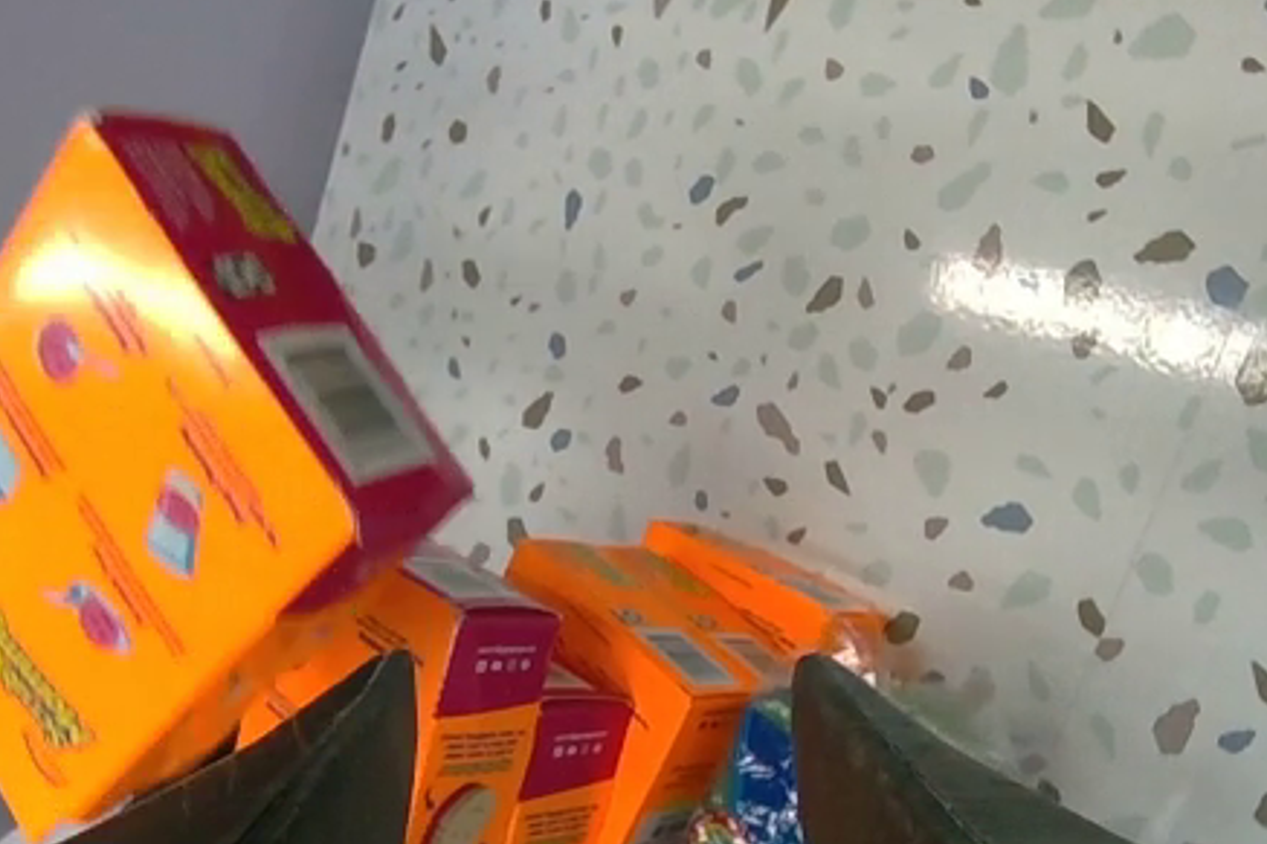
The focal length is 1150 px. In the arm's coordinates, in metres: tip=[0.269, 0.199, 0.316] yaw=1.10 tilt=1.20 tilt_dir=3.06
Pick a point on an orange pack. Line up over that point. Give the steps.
Orange pack: pixel (160, 448)
Spot straight below the gripper: (1261, 704)
Error right in the image ≈ -0.126 m
Error up in the image ≈ 0.051 m
Image right, in the arm's axes = (cos(yaw), sin(yaw)) = (cos(1.10), sin(1.10)) = (0.454, 0.891)
Image up, in the arm's axes = (-sin(yaw), cos(yaw)) = (-0.891, 0.454)
Move = error right * image right + error up * image up = -0.126 * (0.454, 0.891) + 0.051 * (-0.891, 0.454) = (-0.103, -0.089) m
New position = tip + move = (0.269, 0.199) + (-0.103, -0.089) = (0.166, 0.110) m
Distance to move = sqrt((-0.103)^2 + (-0.089)^2) = 0.136 m
Lined up before moving (within 0.02 m)? 0.136 >= 0.02, so no
